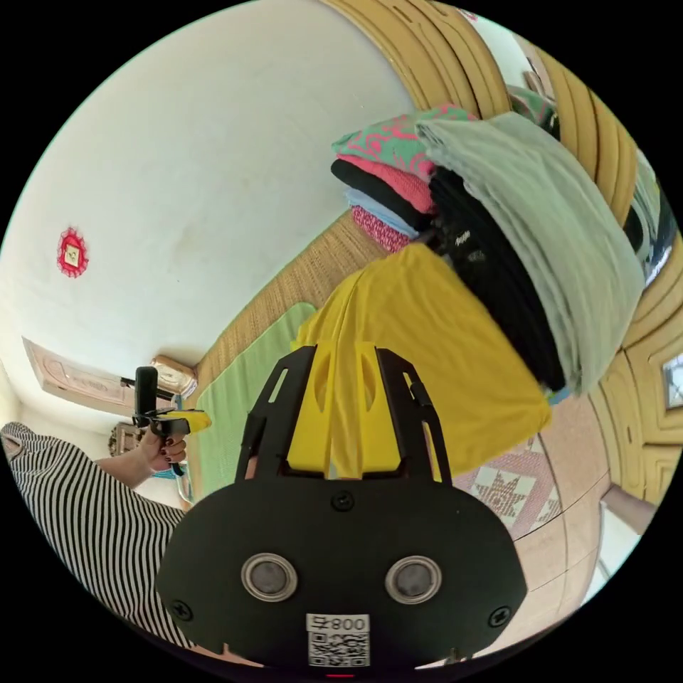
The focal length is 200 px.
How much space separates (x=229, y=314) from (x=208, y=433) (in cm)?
84.2

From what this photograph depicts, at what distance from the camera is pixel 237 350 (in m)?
1.135

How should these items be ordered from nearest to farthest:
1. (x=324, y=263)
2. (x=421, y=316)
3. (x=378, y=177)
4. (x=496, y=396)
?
1. (x=496, y=396)
2. (x=421, y=316)
3. (x=378, y=177)
4. (x=324, y=263)

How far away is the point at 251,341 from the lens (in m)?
1.080

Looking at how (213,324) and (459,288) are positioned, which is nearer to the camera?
(459,288)

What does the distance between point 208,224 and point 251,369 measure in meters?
0.767

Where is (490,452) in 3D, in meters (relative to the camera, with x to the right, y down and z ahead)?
(0.250, 0.179, 0.257)

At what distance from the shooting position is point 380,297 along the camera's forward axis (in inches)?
16.23

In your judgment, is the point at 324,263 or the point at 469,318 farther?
the point at 324,263

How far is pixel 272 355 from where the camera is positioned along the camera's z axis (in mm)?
960

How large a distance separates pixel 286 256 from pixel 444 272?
35.66 inches

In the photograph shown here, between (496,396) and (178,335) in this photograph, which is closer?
(496,396)

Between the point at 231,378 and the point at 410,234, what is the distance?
1203 millimetres

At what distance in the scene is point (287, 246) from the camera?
960mm

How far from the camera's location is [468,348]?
323mm

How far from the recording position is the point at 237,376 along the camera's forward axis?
107.4 cm

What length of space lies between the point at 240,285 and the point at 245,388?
23.29 inches

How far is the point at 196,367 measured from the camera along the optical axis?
4.590 ft

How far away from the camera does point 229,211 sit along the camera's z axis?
66.6 cm

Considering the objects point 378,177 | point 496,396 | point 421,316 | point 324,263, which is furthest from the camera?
point 324,263

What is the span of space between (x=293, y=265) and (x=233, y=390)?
2.666ft

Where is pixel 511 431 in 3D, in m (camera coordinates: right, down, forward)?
(0.287, 0.143, 0.250)

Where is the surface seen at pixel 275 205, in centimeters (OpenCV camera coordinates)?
(-31.2, -64.5, 74.0)
